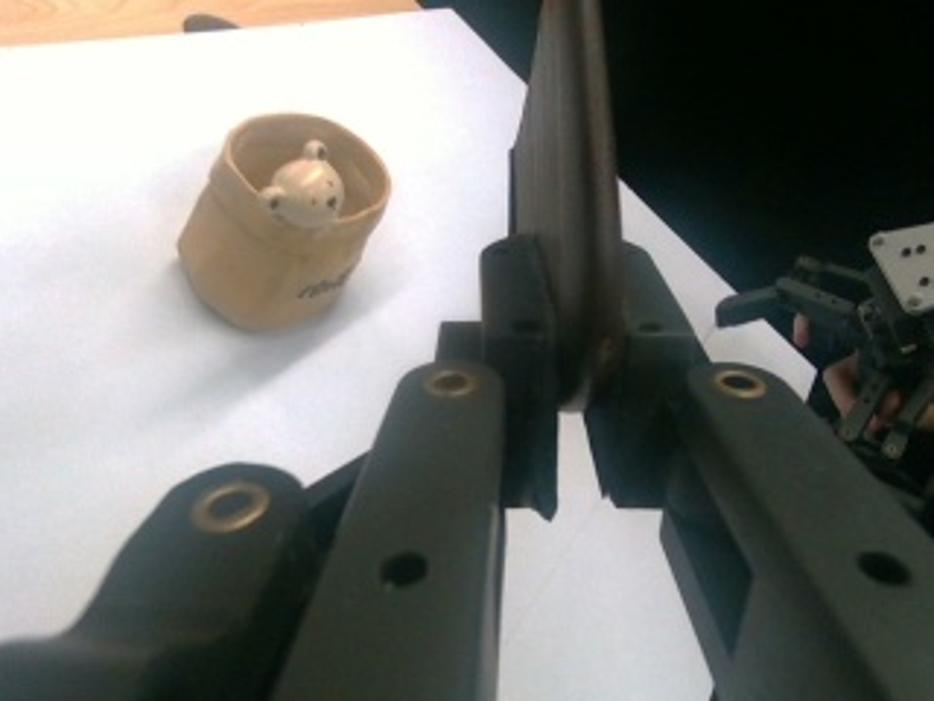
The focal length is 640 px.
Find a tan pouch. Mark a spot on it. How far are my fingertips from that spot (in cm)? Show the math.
Where the fingertips would meet: pixel (544, 323), depth ≈ 10.8 cm
Tan pouch: pixel (269, 270), depth ≈ 27.8 cm
Forward = object depth - fingertip depth = 27.8 - 10.8 = 17.0 cm
Right of the fingertips ≈ -11.3 cm
Down from the fingertips ≈ -3.1 cm
Distance = sqrt(forward^2 + right^2 + down^2) = sqrt(17.0^2 + (-11.3)^2 + (-3.1)^2) = 20.6 cm
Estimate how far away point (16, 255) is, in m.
0.272
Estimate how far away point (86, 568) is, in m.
0.225
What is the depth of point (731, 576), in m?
0.070
